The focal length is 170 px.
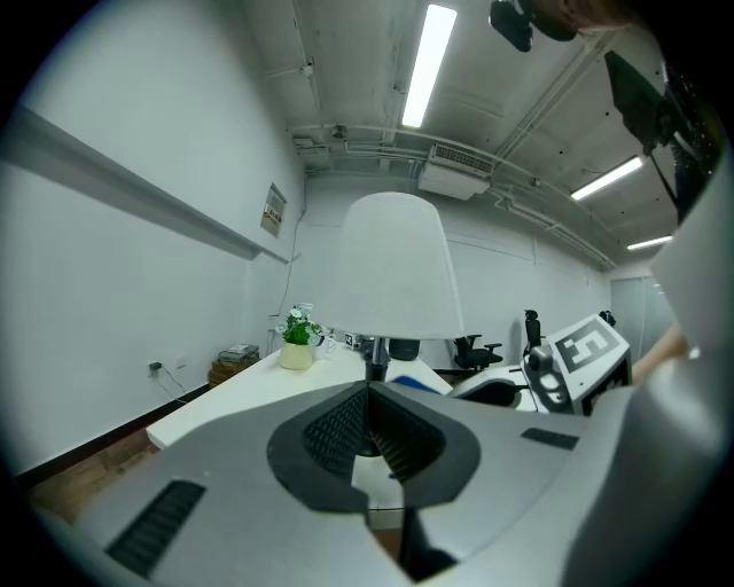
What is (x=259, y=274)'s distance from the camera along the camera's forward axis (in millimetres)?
1903

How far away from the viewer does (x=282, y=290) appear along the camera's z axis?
2.437 m

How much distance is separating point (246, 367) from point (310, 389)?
4.659 ft

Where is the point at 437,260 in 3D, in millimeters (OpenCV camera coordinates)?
(79, -37, 180)

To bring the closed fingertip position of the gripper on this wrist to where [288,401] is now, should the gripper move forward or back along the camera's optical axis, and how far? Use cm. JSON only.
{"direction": "back", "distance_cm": 3.4}

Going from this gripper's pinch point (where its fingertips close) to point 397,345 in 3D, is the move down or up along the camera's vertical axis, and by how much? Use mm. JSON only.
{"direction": "down", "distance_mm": 166}

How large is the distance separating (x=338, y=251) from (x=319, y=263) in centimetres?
243.8

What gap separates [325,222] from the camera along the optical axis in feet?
8.391

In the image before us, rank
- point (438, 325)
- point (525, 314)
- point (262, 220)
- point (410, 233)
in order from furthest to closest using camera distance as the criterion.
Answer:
point (525, 314) → point (262, 220) → point (410, 233) → point (438, 325)

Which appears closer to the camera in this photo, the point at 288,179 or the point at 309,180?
the point at 288,179

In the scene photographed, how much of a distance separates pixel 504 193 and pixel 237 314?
13.176 ft

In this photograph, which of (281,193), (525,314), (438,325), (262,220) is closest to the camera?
(438,325)

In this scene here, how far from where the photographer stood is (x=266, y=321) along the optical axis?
2.129m

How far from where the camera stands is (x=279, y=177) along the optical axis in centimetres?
177.7

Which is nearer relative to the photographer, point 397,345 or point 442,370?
point 397,345

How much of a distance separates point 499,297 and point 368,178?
3003mm

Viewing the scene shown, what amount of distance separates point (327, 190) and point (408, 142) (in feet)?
4.840

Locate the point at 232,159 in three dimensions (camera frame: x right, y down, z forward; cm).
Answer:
(-110.5, -112.2, 100.5)

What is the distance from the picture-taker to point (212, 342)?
4.135ft

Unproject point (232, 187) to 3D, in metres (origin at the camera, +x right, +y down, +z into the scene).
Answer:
(-1.125, -0.910, 1.113)

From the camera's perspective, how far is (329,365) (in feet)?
1.899

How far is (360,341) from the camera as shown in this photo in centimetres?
77.3

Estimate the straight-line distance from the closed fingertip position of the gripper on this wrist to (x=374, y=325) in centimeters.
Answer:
4.9

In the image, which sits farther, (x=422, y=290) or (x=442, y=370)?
(x=442, y=370)

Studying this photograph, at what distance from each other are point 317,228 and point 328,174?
3.345ft

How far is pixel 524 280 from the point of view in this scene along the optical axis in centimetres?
257.1

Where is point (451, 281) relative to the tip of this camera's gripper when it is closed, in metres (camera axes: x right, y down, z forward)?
(0.090, -0.069, 0.077)
